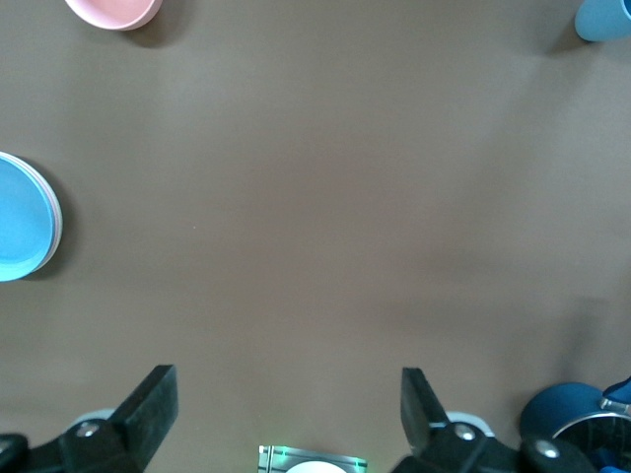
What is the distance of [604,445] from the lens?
54.3 cm

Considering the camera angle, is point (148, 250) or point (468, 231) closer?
point (468, 231)

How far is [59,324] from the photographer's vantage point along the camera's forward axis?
65.3 cm

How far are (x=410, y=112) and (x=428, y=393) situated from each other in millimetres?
479

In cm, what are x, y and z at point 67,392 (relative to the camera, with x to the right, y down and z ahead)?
(-45.4, 28.0, 68.4)

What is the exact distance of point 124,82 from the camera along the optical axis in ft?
1.815

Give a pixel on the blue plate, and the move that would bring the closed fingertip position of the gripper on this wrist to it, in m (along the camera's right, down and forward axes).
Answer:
(22, 220), offset (-0.459, -0.088, 0.436)

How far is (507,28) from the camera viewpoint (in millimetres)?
505

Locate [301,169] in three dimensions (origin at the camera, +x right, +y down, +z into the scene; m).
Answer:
(-0.025, -0.100, 0.563)

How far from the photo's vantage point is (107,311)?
641 millimetres

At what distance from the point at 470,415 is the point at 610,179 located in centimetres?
42.7

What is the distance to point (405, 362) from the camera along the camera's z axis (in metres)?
0.627

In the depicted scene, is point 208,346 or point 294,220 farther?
point 208,346

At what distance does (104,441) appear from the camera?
101 mm

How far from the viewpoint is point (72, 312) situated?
2.120ft

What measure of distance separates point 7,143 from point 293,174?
1.470 ft

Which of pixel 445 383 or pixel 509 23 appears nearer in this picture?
pixel 509 23

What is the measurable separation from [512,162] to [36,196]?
71.9 centimetres
